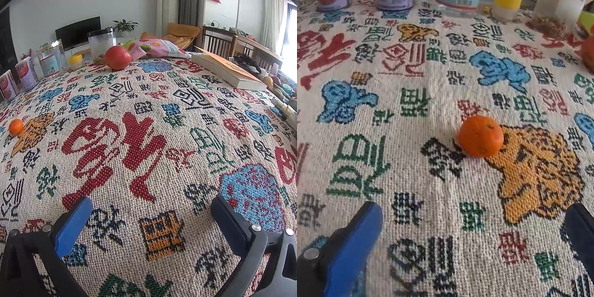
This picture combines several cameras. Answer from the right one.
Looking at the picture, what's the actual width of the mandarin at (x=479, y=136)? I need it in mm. 34
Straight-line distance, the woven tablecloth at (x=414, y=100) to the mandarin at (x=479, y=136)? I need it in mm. 77
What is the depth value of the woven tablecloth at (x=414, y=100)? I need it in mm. 206
